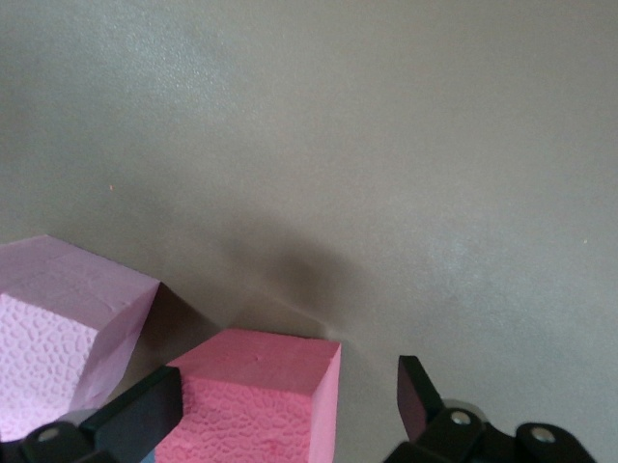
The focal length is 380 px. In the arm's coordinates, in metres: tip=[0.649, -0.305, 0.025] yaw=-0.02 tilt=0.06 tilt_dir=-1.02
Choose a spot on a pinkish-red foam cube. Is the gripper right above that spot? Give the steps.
Pinkish-red foam cube: pixel (256, 405)
Spot straight below the gripper: (288, 376)
Gap right in the image ≈ -0.010 m
Gap up in the image ≈ 0.006 m (measured parallel to the ground, though from here the point appears below the landing spot)
Image right, in the arm's axes = (cos(yaw), sin(yaw)) = (cos(-0.02), sin(-0.02)) = (1.000, -0.020)
Image up, in the arm's axes = (-sin(yaw), cos(yaw)) = (0.020, 1.000)
Move = gap right × image right + gap up × image up = -0.010 × (1.000, -0.020) + 0.006 × (0.020, 1.000) = (-0.010, 0.006) m
Goal = tip + move = (0.649, -0.305) + (-0.010, 0.006) = (0.639, -0.299) m
Distance to move = √((-0.010)² + 0.006²) = 0.012 m
Lined up (within 0.02 m)? 0.012 < 0.02, so yes
